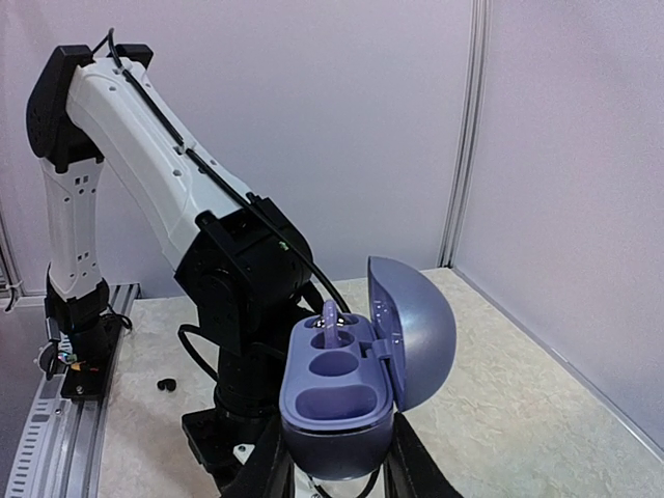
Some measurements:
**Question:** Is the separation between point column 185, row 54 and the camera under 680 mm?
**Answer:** yes

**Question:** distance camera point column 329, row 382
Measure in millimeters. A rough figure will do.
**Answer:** 80 mm

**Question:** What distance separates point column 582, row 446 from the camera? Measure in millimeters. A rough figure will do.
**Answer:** 349 mm

